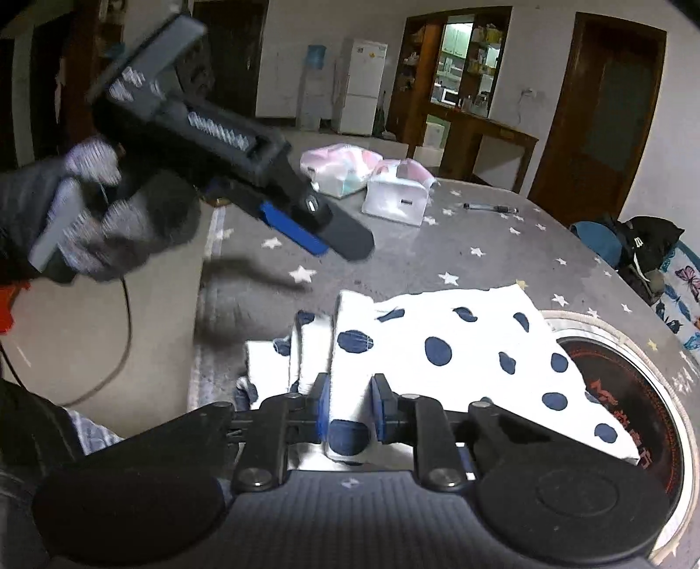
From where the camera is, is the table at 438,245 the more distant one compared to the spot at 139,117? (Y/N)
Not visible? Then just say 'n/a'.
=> Y
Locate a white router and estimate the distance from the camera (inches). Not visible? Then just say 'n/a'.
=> n/a
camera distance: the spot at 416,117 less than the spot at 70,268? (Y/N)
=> N
